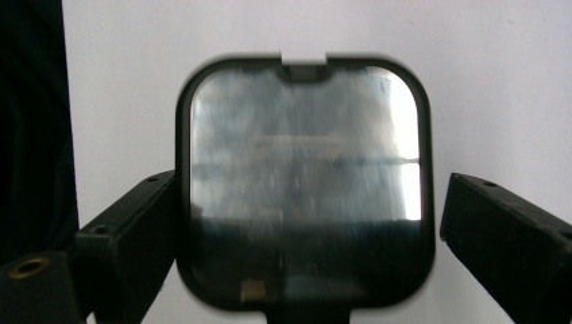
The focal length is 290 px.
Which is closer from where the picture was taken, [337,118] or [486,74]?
[337,118]

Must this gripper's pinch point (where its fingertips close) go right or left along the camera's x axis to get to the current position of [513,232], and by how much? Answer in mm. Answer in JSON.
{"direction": "right", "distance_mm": 45}

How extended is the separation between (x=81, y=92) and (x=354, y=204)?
172mm

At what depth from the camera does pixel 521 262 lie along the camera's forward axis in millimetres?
66

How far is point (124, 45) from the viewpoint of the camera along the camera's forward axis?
17.4cm

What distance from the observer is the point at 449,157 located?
0.582 ft

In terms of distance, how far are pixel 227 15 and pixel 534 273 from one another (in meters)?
0.183

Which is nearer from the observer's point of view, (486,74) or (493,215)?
(493,215)

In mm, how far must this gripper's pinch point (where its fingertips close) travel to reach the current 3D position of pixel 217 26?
120

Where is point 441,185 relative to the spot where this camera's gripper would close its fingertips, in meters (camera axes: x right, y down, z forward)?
(0.086, 0.008, 0.064)

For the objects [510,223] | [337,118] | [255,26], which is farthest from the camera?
[255,26]

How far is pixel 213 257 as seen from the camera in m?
0.073

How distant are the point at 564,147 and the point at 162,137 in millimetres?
246

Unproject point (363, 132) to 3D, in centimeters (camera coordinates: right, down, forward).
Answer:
(2.4, -0.9, 9.1)

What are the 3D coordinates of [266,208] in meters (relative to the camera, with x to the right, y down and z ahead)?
(-0.006, 0.014, 0.088)

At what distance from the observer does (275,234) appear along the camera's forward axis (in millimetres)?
87

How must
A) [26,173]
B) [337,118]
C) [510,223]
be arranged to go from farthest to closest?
[26,173], [337,118], [510,223]

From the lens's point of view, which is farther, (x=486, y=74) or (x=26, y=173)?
(x=26, y=173)

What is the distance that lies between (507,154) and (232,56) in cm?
17.9

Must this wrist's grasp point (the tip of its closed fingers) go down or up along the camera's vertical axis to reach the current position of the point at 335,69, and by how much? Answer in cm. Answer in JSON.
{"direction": "up", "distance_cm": 3.6}

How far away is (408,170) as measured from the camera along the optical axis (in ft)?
0.297

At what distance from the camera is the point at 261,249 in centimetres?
7.8

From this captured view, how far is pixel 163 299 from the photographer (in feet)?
0.545

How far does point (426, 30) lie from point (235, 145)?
0.517 ft

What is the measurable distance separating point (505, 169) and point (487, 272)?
0.133 m

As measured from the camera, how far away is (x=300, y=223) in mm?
87

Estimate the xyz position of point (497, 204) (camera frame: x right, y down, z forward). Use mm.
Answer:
(53, 11, 73)
